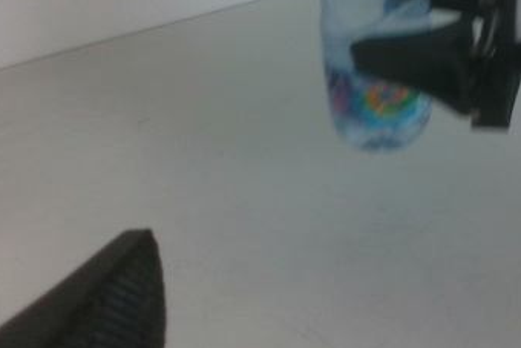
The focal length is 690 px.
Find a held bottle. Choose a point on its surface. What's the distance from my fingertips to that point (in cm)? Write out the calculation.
Where the fingertips would meet: at (382, 272), depth ≈ 11.9 cm
Held bottle: at (374, 16), depth ≈ 38.4 cm
Ahead = object depth − fingertip depth = 38.4 − 11.9 = 26.5 cm
Right of the fingertips ≈ 0.5 cm
Down from the fingertips ≈ -7.3 cm
Distance = √(ahead² + right² + down²) = √(26.5² + 0.5² + (-7.3)²) = 27.5 cm
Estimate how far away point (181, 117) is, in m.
0.571
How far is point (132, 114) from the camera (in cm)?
57.6
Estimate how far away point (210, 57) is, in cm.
62.9
